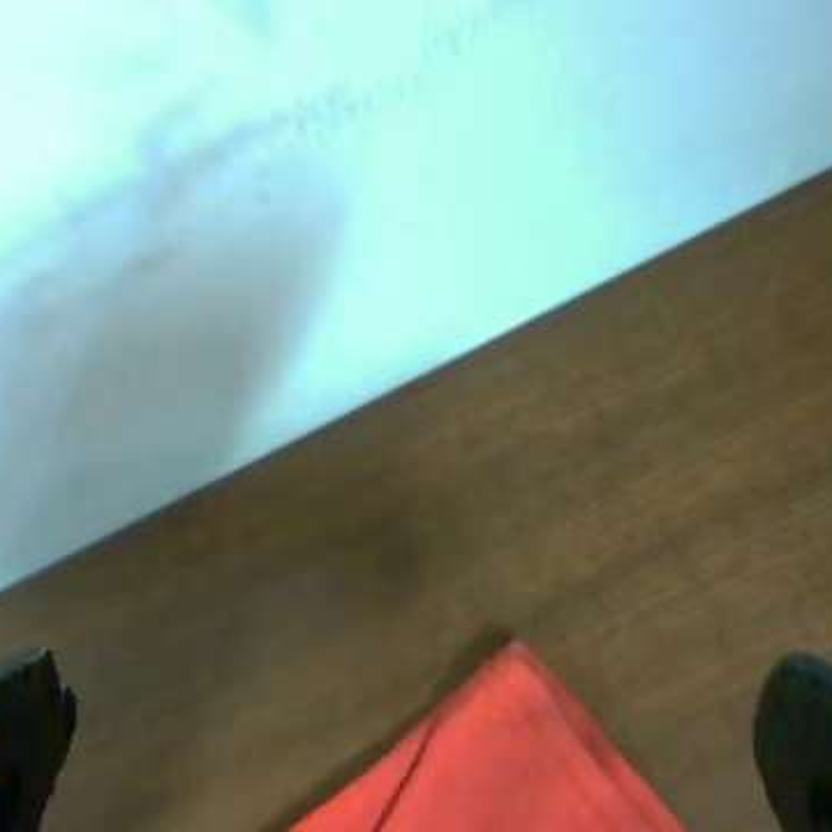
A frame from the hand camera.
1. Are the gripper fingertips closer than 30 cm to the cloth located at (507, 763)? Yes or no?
Yes
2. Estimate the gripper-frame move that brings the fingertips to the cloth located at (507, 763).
Right by 2.8 cm / down by 11.6 cm / forward by 8.8 cm
